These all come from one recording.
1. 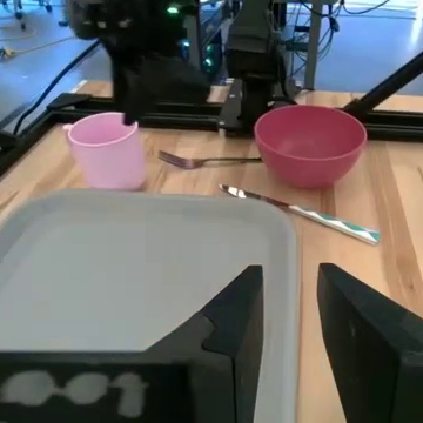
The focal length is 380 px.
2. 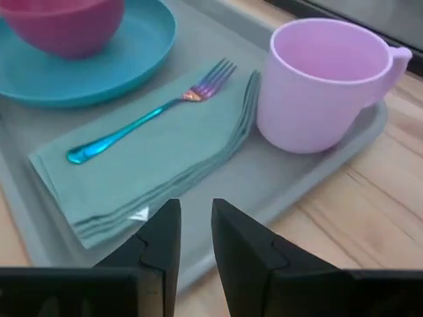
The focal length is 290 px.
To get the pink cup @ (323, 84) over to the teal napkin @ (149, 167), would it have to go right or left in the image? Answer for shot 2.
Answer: left
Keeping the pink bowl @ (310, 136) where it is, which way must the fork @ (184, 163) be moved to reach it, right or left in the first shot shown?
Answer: right
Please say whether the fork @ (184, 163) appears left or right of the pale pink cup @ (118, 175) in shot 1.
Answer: right
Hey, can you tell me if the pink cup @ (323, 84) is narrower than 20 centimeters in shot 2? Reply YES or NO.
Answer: YES.
